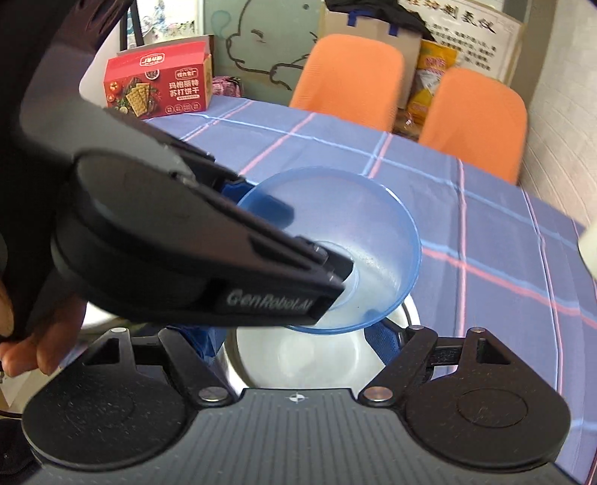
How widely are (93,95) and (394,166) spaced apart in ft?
2.539

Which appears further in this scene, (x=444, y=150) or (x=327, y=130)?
(x=444, y=150)

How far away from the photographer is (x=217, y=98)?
60.4 cm

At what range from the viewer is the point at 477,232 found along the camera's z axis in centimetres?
34.0

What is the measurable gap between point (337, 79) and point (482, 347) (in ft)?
3.065

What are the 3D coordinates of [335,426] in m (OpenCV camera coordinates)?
(0.007, 0.036, 0.047)

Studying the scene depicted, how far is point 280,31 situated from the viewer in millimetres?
1208

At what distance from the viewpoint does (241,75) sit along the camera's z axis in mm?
1472

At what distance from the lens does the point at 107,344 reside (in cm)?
7.0

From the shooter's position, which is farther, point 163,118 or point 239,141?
point 163,118

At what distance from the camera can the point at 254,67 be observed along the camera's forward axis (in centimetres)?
141.3

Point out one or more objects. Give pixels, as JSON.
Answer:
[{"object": "steel bowl", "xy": [299, 356]}]

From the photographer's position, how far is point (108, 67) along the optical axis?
0.406 metres

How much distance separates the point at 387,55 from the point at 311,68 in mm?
263

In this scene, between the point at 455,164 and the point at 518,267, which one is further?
the point at 455,164

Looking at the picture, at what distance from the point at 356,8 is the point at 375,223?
115.8cm

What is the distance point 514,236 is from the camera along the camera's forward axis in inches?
13.50

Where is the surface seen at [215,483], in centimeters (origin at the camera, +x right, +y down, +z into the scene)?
(-1.3, 3.8, 3.1)
